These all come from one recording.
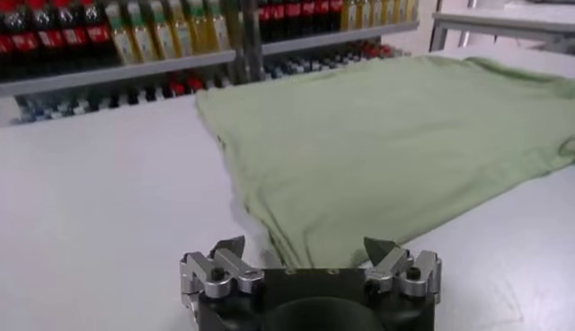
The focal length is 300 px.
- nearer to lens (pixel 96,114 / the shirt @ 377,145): shirt @ 377,145
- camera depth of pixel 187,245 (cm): 25.9
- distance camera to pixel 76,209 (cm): 30.7
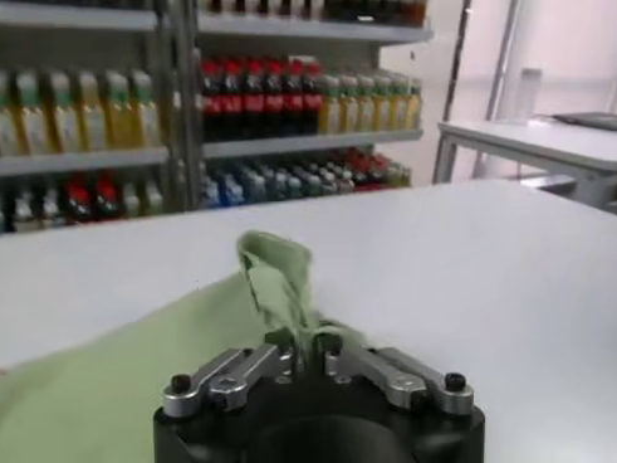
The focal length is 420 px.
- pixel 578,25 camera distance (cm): 271.3
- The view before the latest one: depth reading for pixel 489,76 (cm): 56.5
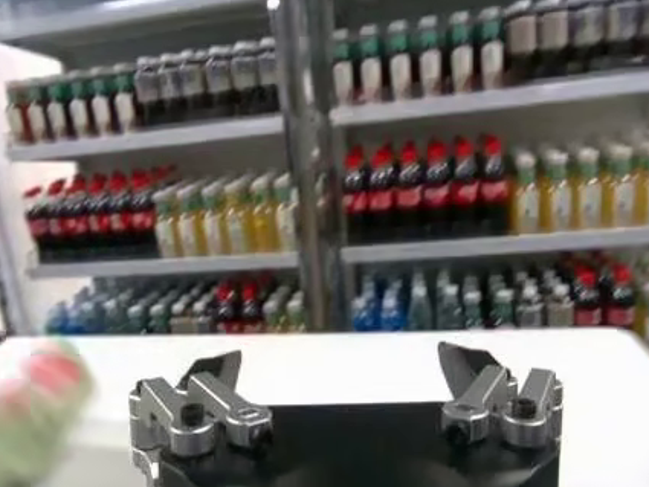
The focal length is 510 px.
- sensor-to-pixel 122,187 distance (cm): 148.0
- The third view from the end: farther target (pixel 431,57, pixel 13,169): pixel 431,57
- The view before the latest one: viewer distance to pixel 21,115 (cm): 100.5
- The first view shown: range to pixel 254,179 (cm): 33.2
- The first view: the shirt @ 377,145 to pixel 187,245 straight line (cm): 25.3
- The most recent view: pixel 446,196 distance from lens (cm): 127.4
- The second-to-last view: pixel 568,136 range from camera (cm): 135.7
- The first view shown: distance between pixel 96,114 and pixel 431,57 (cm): 71.5
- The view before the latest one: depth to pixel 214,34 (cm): 139.1
